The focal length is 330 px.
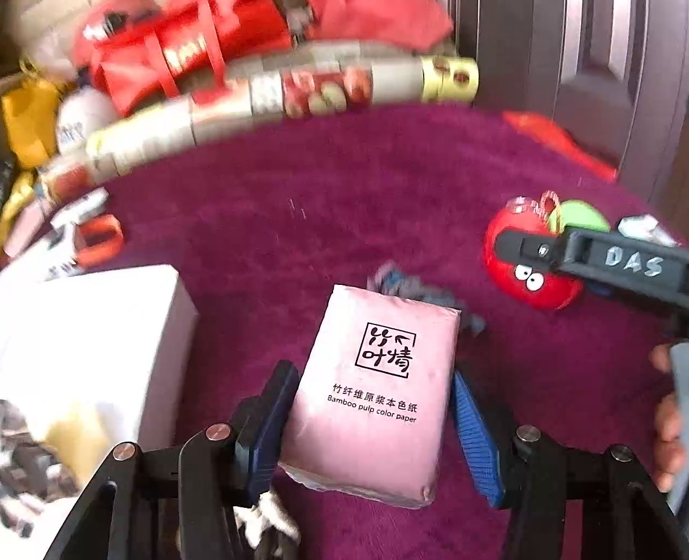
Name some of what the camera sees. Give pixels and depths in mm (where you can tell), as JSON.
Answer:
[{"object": "white box", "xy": [77, 358]}, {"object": "purple cloth", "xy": [321, 217], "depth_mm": 299}, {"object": "pink tissue pack", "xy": [376, 396], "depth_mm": 97}]

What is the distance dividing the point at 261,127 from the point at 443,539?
1.903 ft

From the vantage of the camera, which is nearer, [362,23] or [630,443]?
[630,443]

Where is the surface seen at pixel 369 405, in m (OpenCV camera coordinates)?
(0.007, 0.037, 0.095)

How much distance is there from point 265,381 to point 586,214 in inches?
8.32

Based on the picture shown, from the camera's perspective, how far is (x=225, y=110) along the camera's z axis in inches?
19.19

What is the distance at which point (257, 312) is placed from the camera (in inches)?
8.65

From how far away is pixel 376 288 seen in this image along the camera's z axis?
19.6 centimetres

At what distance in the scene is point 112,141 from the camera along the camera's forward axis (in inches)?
17.69

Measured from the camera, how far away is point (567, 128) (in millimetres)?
625

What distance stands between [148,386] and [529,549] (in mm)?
163

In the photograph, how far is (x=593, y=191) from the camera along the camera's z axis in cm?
31.9

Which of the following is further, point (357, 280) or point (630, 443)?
point (357, 280)

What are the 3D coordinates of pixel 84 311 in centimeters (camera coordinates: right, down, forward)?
(-17.7, 1.9, 17.5)

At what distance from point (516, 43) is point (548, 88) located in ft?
0.463

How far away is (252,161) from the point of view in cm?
41.4

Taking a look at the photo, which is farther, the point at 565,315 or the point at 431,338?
the point at 565,315

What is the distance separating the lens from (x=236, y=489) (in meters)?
0.061
